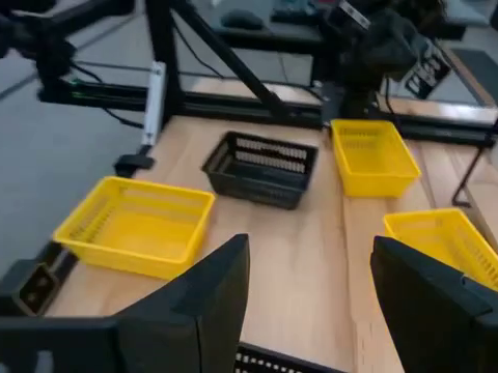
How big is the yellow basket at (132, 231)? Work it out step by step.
Physical span ≈ 15.4 cm
Opposite edges: (73, 213), (201, 238)
Span in the image = √((201 − 73)² + (238 − 213)²) = 130 px
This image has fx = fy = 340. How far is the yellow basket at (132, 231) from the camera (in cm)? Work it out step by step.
Distance from the camera = focal length × physical span / span in the image = 340 × 15.4 / 130 = 40.3 cm
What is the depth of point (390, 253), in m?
0.091
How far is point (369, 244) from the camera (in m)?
0.460
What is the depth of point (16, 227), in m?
1.421
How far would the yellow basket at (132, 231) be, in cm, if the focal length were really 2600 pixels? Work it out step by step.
Distance from the camera = focal length × physical span / span in the image = 2600 × 15.4 / 130 = 308.0 cm
